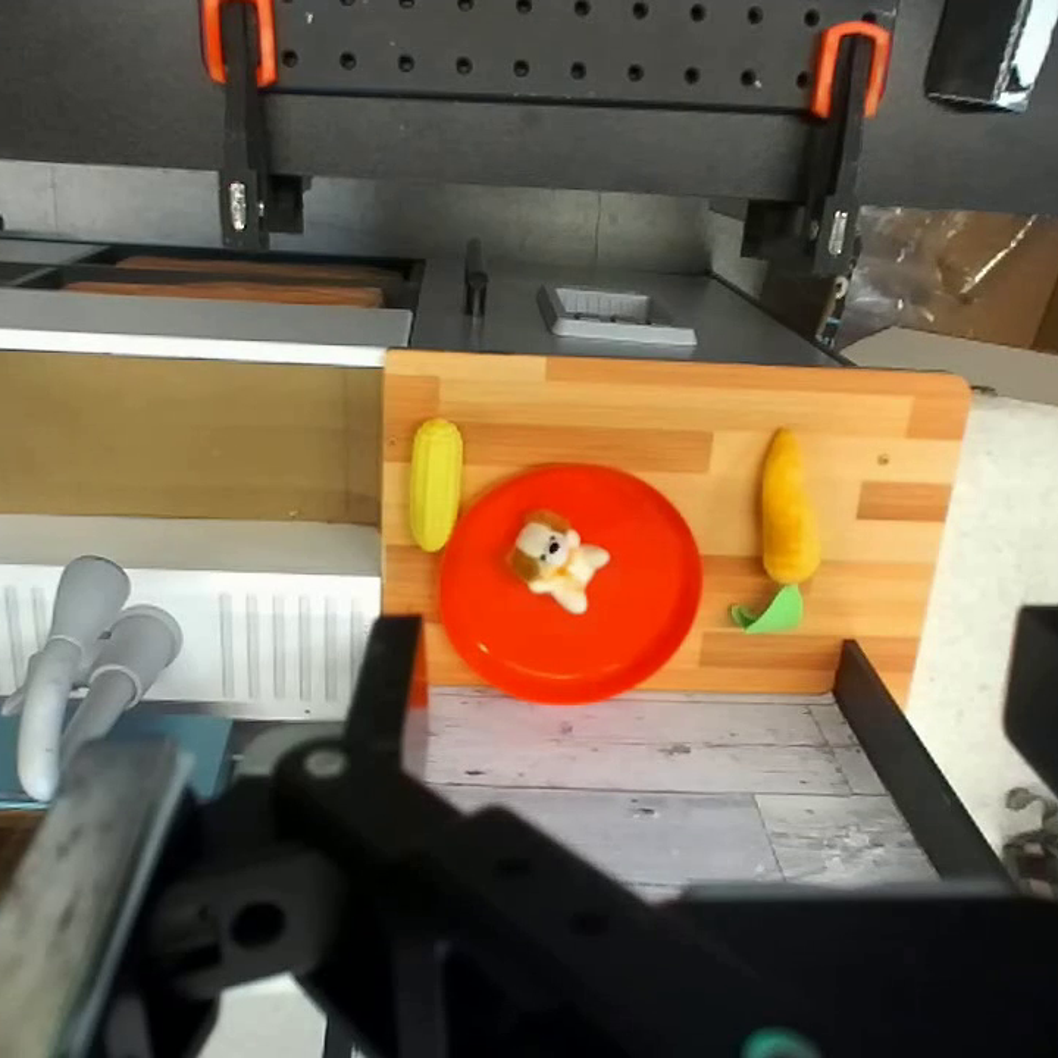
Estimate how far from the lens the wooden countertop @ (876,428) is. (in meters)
0.710 m
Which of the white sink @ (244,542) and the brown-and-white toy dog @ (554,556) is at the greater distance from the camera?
the white sink
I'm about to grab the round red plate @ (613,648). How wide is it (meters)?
0.176 m
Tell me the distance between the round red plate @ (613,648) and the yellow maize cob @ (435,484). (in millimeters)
173 mm
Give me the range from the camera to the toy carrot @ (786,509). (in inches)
27.4 in
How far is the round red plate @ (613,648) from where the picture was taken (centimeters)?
73.8 cm
